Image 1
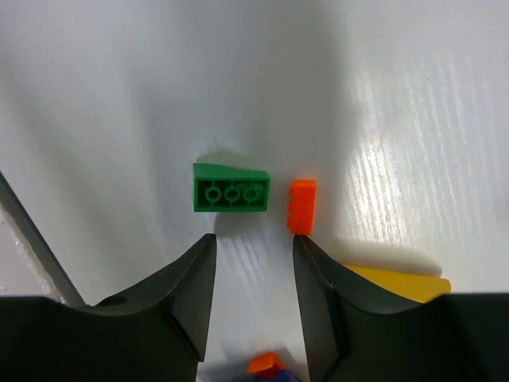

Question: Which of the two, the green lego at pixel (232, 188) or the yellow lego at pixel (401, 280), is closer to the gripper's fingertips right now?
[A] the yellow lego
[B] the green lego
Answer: B

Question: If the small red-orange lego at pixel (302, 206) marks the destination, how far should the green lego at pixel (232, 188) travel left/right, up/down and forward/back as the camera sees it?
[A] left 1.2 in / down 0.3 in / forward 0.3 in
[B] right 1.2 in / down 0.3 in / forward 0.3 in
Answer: B

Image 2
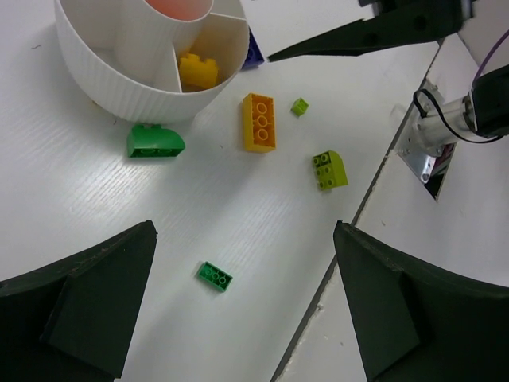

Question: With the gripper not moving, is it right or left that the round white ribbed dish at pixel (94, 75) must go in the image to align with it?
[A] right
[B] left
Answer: A

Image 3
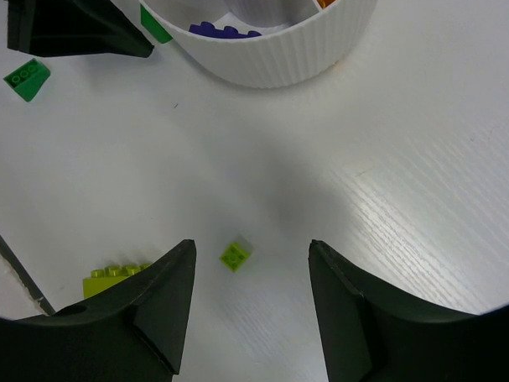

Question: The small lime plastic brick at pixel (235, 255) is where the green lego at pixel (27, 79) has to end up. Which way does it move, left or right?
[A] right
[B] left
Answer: A

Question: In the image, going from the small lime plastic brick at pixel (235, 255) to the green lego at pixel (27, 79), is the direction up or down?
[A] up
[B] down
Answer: A

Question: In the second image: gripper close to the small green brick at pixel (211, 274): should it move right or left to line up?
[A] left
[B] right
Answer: A

